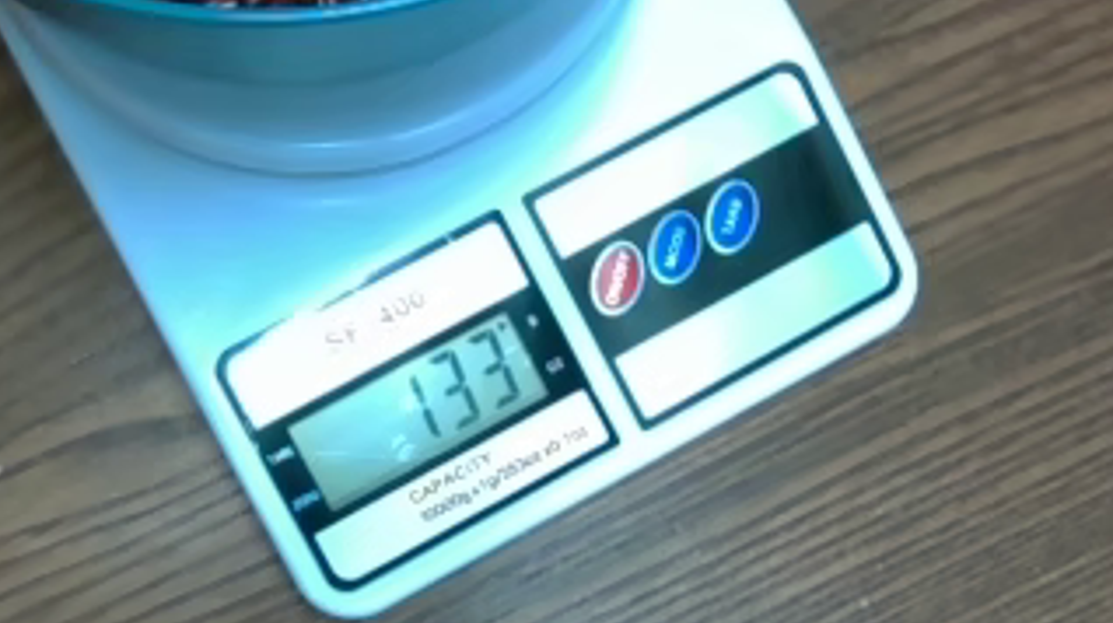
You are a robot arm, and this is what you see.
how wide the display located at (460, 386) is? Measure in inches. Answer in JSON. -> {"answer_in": 0.8}
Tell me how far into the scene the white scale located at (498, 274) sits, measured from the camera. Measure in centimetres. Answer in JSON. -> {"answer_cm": 23.7}
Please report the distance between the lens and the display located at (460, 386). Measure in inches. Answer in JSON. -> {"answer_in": 9.3}
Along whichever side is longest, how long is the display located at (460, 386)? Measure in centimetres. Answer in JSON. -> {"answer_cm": 5.2}
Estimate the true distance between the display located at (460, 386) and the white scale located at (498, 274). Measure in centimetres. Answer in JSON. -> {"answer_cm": 2.5}
